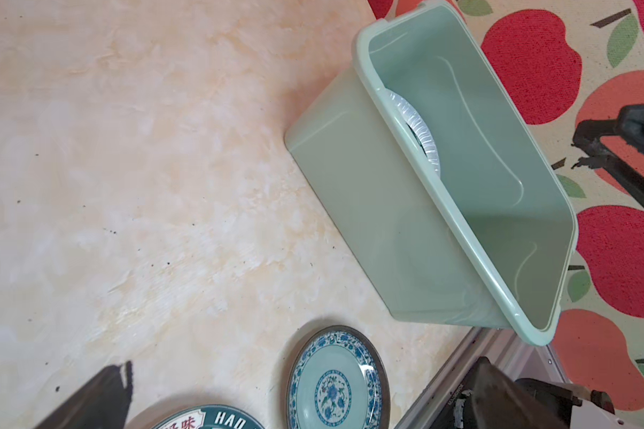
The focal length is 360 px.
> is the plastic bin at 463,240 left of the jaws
nope
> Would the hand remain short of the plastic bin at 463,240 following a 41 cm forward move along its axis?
nope
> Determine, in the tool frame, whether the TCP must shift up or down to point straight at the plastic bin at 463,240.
down
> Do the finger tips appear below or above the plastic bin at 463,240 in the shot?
below
